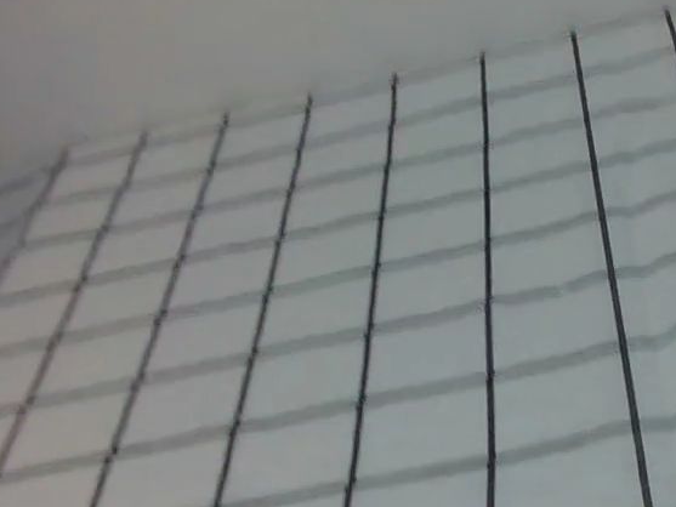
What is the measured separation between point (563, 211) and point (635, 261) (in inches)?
1.93

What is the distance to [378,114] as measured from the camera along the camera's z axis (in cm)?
56.1

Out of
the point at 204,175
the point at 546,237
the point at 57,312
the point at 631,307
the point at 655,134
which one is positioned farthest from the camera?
the point at 204,175

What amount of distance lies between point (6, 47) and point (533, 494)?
406mm

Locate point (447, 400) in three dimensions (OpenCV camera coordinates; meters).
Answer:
(0.037, 0.050, 0.372)

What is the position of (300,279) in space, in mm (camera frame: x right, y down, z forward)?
(-15, 11, 463)

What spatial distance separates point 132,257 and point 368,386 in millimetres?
172

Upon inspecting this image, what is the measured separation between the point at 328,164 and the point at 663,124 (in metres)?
0.160

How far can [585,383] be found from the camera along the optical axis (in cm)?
35.5

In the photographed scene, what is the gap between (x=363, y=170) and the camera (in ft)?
1.708

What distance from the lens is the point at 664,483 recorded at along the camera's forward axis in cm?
31.0

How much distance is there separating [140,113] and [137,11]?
0.193 feet

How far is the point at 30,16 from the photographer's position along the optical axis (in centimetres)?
60.0

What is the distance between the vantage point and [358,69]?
595 mm

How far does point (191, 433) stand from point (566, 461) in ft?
0.471

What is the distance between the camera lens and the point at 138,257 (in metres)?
0.521

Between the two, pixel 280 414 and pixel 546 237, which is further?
pixel 546 237

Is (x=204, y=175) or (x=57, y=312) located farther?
(x=204, y=175)

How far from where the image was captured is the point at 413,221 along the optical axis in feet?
1.549

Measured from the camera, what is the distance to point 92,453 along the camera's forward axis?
414 mm

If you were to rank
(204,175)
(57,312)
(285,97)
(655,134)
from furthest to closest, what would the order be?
1. (285,97)
2. (204,175)
3. (57,312)
4. (655,134)

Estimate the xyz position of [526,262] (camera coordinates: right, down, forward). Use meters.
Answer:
(0.072, 0.003, 0.421)

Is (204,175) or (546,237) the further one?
(204,175)
